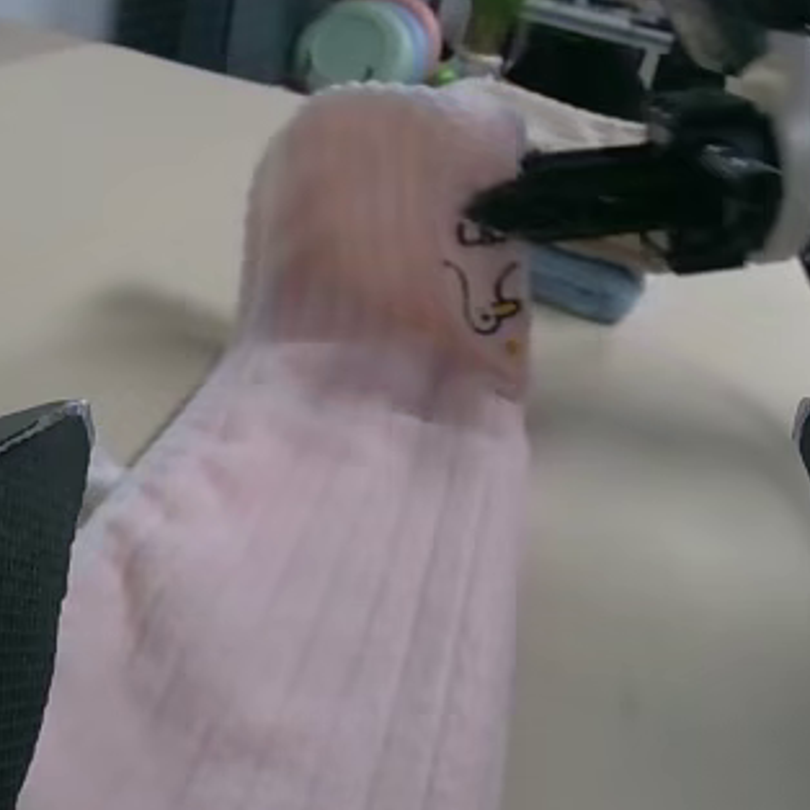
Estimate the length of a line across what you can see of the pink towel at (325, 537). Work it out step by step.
True span ≈ 12.4 cm
Opposite edges: (96, 518), (518, 554)
Apparent span = sqrt((518 - 96)^2 + (554 - 518)^2) = 424 px
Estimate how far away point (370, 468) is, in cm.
32.5
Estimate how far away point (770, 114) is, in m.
0.353
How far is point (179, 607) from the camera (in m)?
0.248
